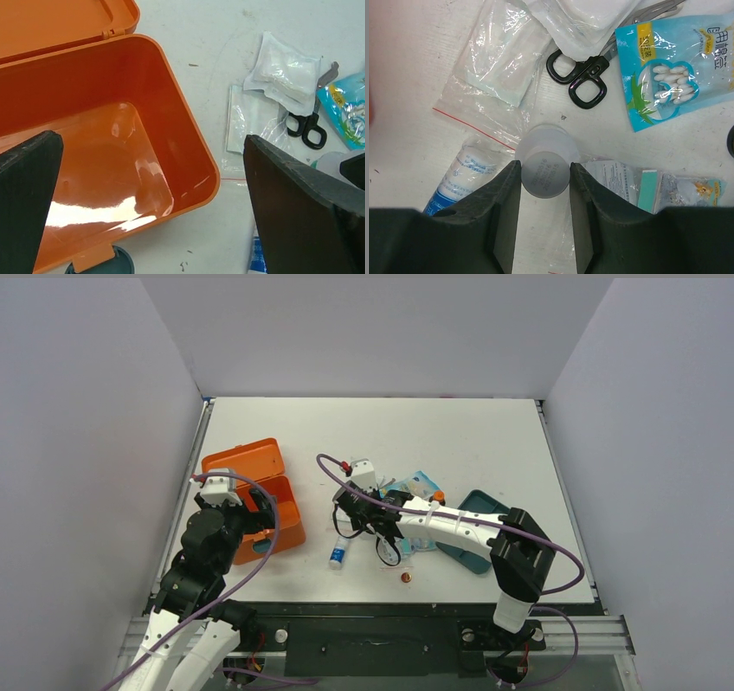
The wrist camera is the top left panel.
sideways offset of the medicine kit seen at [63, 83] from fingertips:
Left: 9 cm.
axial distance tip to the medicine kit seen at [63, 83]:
14 cm.
